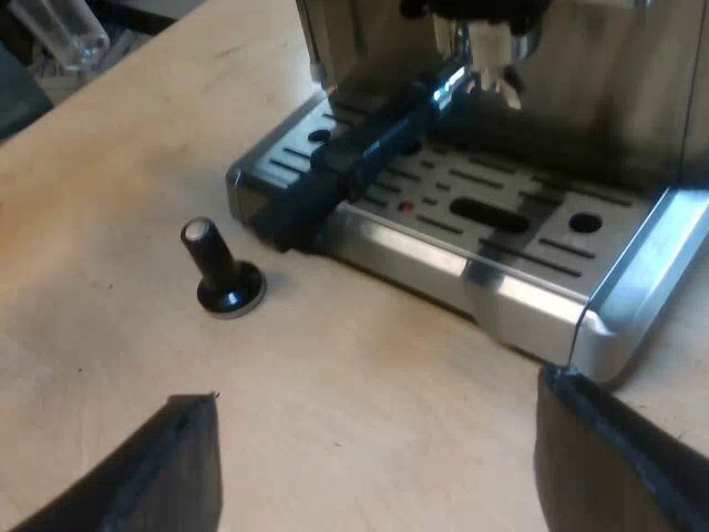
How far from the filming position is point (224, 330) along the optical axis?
19.38 inches

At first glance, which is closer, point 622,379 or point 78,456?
point 622,379

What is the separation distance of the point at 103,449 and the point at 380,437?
0.185 m

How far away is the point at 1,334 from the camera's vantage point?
54.3 cm

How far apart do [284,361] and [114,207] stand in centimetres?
26.5

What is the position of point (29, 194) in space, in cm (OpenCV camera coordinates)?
(-32.7, -8.2, 66.6)

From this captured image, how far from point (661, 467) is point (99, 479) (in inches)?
2.66

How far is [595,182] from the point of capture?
0.431 meters

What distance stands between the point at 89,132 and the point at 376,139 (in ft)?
1.611

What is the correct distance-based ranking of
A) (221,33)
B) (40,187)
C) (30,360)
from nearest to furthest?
(30,360) < (40,187) < (221,33)

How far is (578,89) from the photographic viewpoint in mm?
422

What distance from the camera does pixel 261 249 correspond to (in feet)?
1.774

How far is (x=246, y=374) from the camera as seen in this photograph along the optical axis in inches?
18.17

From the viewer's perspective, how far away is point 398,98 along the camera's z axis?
0.355 meters

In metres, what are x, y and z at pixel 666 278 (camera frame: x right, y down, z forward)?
(0.170, 0.000, 0.386)

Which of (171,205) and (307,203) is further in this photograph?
(171,205)

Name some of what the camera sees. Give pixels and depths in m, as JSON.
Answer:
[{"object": "tamper", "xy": [222, 272], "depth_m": 0.484}, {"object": "drip tray", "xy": [487, 283], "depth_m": 0.401}]

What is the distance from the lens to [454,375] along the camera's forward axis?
426 millimetres
